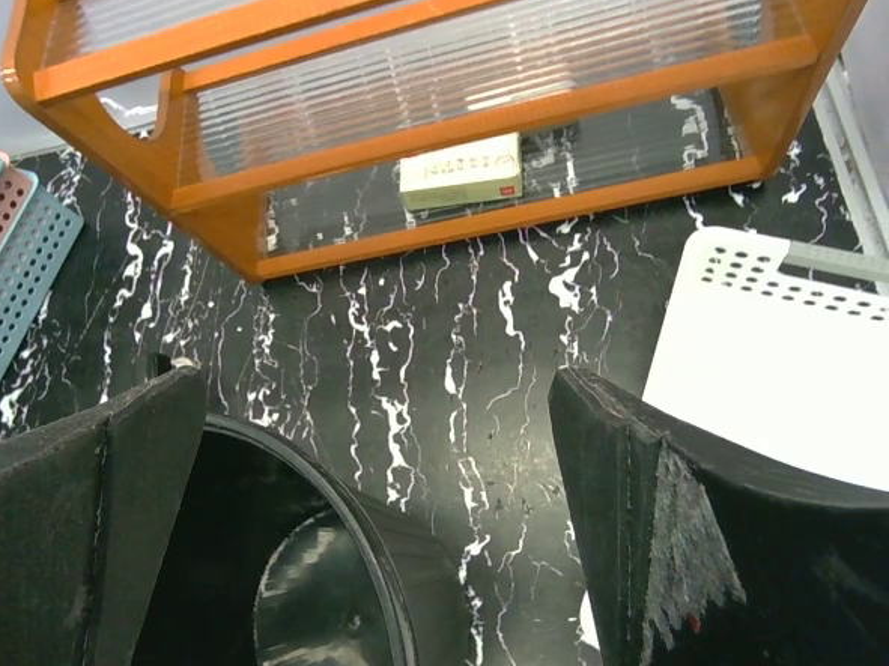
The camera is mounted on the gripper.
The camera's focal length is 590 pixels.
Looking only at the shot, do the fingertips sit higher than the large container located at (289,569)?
Yes
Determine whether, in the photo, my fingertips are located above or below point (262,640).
Above
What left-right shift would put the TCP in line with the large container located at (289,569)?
Left 3.6 inches
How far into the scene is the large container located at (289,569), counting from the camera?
19.8 inches
